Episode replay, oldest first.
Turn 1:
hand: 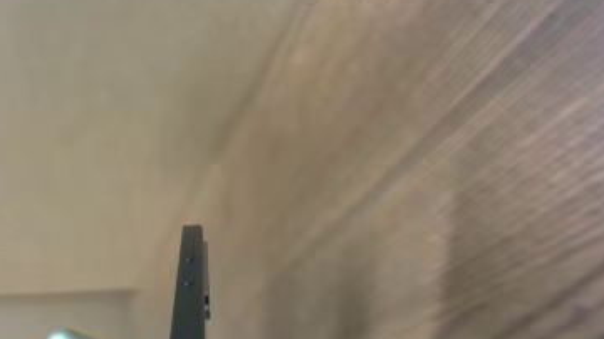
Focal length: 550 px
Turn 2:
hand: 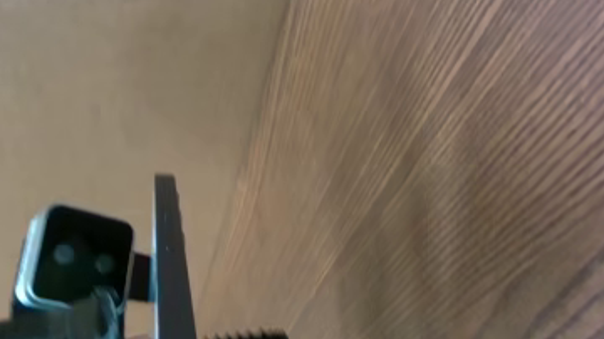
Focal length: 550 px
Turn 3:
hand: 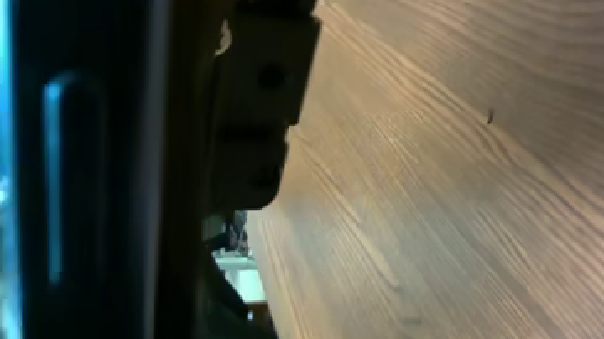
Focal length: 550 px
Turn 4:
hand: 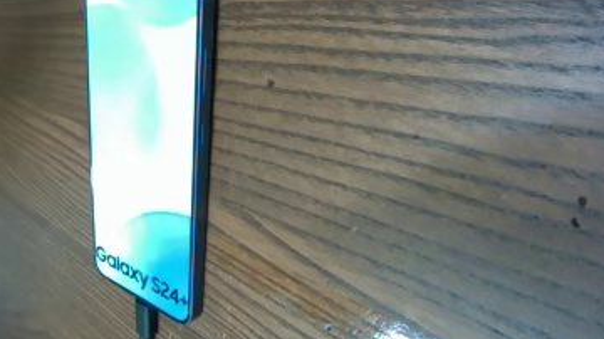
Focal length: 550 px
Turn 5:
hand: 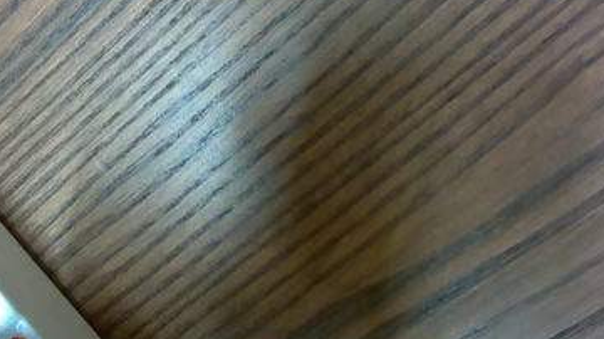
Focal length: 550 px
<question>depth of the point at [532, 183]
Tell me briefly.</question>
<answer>I'd estimate 11.6 cm.</answer>
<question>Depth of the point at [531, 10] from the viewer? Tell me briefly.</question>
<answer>I'd say 11.3 cm.</answer>
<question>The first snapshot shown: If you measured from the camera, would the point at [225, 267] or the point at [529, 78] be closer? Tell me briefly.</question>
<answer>It looks like the point at [529, 78] is nearer.</answer>
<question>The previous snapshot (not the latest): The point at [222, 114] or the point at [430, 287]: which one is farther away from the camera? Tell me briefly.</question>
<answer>The point at [222, 114] is deeper.</answer>
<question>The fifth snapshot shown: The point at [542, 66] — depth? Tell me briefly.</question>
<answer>11.4 cm, roughly.</answer>
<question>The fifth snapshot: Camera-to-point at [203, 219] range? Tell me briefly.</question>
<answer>Estimated at 11.7 cm.</answer>
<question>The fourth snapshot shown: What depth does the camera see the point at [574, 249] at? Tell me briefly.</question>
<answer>The depth is 15.8 cm.</answer>
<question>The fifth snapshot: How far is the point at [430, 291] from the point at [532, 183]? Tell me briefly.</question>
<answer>My estimate is 2.9 cm.</answer>
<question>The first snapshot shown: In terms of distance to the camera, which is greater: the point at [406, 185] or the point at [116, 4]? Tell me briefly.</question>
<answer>The more distant is the point at [116, 4].</answer>
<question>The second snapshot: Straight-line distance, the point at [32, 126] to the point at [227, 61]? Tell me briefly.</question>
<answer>Somewhere around 17.0 cm.</answer>
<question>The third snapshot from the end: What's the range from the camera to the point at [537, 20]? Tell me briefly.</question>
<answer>About 36.8 cm.</answer>
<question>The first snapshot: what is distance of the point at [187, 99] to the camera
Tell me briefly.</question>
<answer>It's about 49.9 cm away.</answer>
